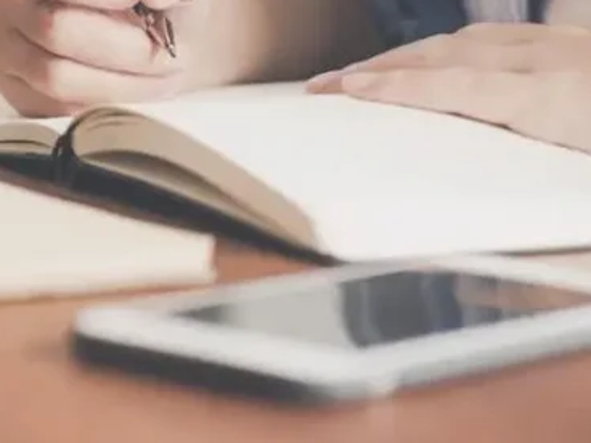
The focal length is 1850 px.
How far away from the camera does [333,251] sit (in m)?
0.59

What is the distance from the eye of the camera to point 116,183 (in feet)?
2.31

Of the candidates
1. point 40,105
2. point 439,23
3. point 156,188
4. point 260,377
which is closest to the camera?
point 260,377

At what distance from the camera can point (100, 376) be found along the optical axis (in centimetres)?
46

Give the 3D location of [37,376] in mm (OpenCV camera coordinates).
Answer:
(-63, 38, 452)

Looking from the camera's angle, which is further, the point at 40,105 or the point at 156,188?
the point at 40,105

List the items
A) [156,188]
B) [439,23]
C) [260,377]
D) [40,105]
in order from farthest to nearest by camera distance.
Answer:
[439,23]
[40,105]
[156,188]
[260,377]

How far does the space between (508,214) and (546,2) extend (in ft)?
1.79

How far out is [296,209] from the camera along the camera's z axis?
0.59 meters

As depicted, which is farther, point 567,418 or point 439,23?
point 439,23

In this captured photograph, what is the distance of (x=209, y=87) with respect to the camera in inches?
37.9

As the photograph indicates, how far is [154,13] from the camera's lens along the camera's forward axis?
0.86 m

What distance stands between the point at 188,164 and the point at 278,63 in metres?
0.38

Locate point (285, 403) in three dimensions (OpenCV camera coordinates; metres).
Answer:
(0.00, 0.04, 0.43)

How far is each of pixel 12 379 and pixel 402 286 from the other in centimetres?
12

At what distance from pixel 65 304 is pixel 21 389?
9 centimetres

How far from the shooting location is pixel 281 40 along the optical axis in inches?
40.3

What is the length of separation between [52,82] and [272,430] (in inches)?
16.9

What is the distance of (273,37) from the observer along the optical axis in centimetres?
102

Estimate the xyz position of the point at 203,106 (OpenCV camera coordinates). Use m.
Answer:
(-0.04, -0.04, 0.71)

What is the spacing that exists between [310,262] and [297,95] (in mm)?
245

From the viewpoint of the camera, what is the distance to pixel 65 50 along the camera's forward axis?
0.82m

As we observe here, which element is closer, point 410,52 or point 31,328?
point 31,328
